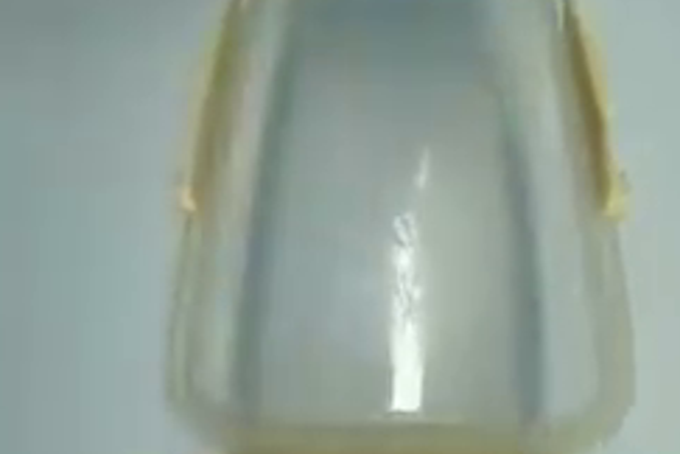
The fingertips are 0.073 m off the tabletop.
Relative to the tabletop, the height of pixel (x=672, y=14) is 0.000 m.
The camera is 0.210 m above the tabletop.
